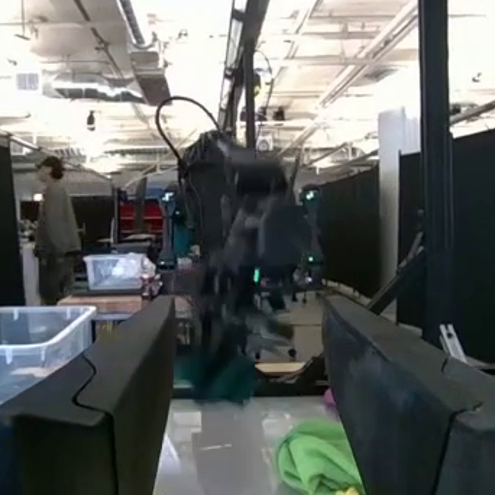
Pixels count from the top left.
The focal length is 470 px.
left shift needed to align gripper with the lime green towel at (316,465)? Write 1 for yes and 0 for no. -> 0
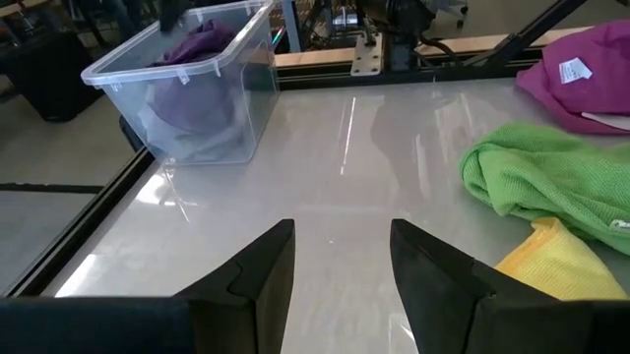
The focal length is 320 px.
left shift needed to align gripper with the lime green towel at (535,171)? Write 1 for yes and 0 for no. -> 0
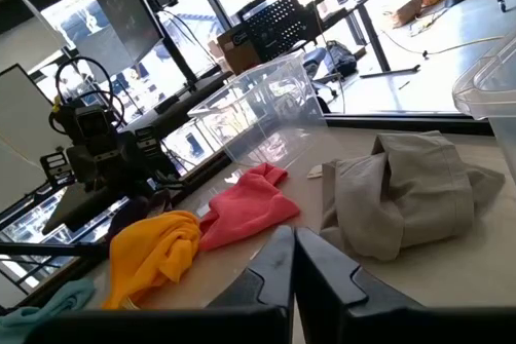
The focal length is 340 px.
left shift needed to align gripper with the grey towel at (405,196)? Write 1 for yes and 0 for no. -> 0
